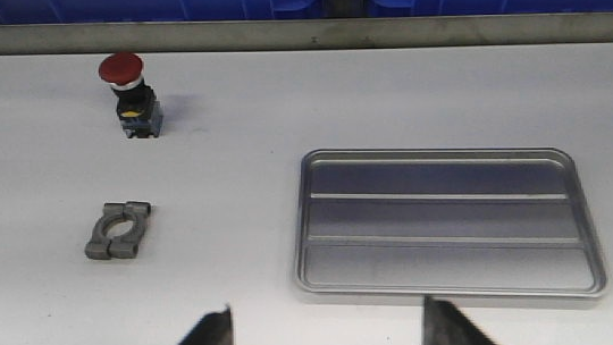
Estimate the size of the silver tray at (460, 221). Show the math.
Real span ≈ 23.2 cm
Edge pixels: (299, 223), (591, 223)
Span in pixels = 591 − 299 = 292 px
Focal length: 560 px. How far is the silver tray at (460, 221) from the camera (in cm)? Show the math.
Distance from the camera = focal length × real span / span in pixels = 560 × 23.2 / 292 = 44.5 cm
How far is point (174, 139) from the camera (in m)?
0.538
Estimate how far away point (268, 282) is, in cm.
43.7
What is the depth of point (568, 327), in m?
0.402
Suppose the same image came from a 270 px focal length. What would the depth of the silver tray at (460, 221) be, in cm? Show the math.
Distance from the camera = focal length × real span / span in pixels = 270 × 23.2 / 292 = 21.5 cm
